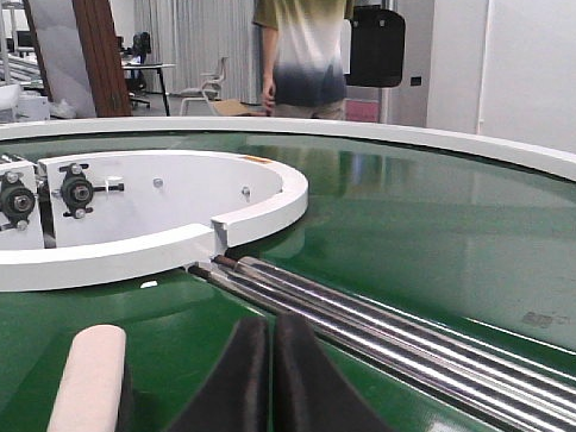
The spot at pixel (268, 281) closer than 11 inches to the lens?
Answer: No.
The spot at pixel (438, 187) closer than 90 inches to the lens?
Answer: Yes.
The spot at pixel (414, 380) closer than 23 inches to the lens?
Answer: Yes.
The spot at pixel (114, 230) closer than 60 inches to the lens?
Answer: Yes.
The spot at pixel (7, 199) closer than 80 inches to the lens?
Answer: Yes.
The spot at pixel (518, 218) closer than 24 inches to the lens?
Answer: No.
